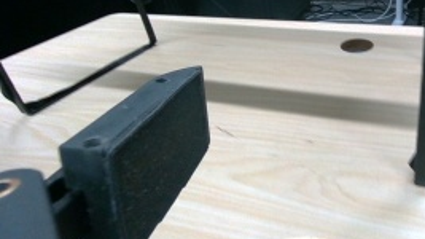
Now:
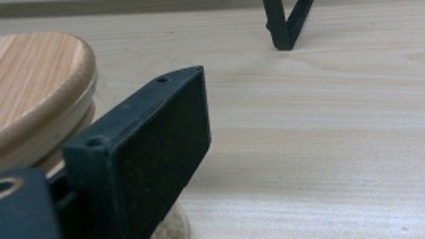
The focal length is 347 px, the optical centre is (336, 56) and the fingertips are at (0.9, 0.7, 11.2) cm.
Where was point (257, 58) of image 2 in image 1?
[397, 191]
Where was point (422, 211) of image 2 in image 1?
out of view
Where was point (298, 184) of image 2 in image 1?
out of view
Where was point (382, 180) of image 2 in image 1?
out of view
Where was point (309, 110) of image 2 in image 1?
out of view
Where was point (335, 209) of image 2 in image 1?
out of view
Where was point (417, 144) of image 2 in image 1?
out of view
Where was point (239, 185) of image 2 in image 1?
out of view
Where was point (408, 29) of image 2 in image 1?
out of view
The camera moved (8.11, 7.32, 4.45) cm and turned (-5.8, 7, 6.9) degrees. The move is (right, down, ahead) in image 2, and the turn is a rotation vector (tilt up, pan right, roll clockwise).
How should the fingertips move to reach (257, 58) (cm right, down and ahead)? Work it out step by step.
In image 1: (397, 191)
Lens distortion: small
Corrected for the turn = (397, 191) rotated by (5.8, -7, -6.9) degrees = (366, 145)
Shift in x = 366 - 257 = 109 px
Pixels from centre = 366 - 336 = 30 px
Depth = (focal length · move right - pixels from centre · move ahead) / shift = (347 · 8.11 - 30 · 4.45) / 109 = (2814.17 - 133.5) / 109 = 2680.67 / 109 = 24.6 cm
Right of the camera = (x - centre x) · depth / focal length = (257 - 336) · 24.6 / 347 = -5.6 cm
Down from the camera = (y - centre y) · depth / focal length = (58 - 56) · 24.6 / 347 = 0.1 cm
From the fingertips = (right, down, depth) - fingertips = (-5.6, 0.1, 24.6) - (0.9, 0.7, 11.2) = (-6.5, -0.6, 13.4) cm
Between the fingers? no
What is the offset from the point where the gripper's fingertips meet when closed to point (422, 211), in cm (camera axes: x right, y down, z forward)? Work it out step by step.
In image 1: out of view, so can't triangulate
Depth by eye ≈ 13.8 cm
Right of the camera = (x - centre x) · depth / focal length = (422 - 336) · 13.8 / 347 = 3.4 cm
Down from the camera = (y - centre y) · depth / focal length = (211 - 56) · 13.8 / 347 = 6.2 cm
From the fingertips = (right, down, depth) - fingertips = (3.4, 6.2, 13.8) - (0.9, 0.7, 11.2) = (2.5, 5.5, 2.6) cm
Between the fingers? no
